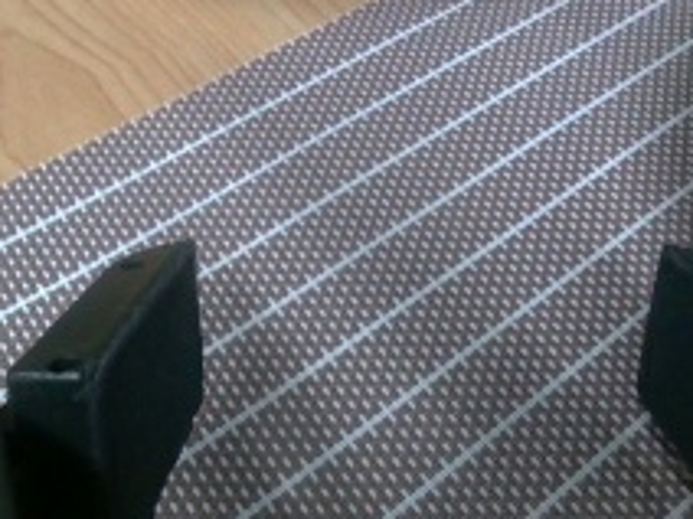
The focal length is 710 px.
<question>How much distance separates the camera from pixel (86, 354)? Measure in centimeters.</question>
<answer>6.6</answer>
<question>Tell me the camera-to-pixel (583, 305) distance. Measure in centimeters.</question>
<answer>12.2</answer>
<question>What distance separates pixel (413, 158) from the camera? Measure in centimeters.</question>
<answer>13.7</answer>
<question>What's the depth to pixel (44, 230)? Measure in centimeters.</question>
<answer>12.8</answer>
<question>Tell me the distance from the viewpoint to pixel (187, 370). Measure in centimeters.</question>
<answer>9.0</answer>
